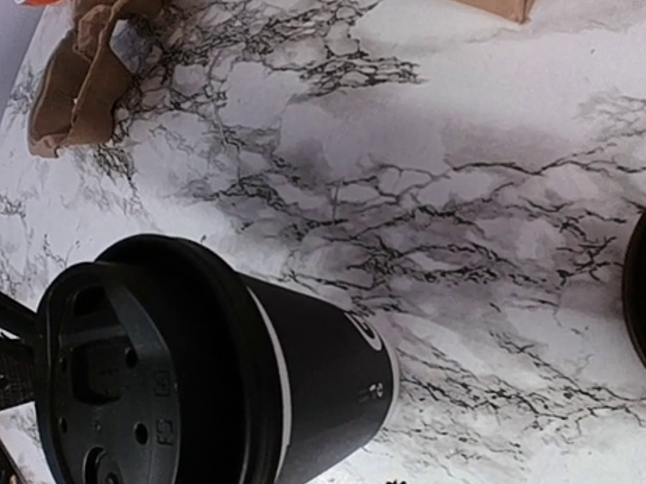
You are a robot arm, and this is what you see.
1. What's the camera depth reading for the cardboard cup carrier near 101,41 in m?
0.298 m.
2. What's the range from the camera to the spot at 508,168 in m?
0.183 m.
3. Is the spot at 568,154 or is the spot at 247,87 the farther one from the camera?
The spot at 247,87.
4. I'd like the distance from the camera to the spot at 35,297. Report lengths in m.
0.373 m.
5. distance camera the spot at 391,288
Report lengths in m.
0.202 m.
6. Tell me how far it is between the spot at 247,87 and the cardboard cup carrier near 101,41. Report lengths in m.
0.129 m.
7. The spot at 124,134 — depth in m?
0.331 m.
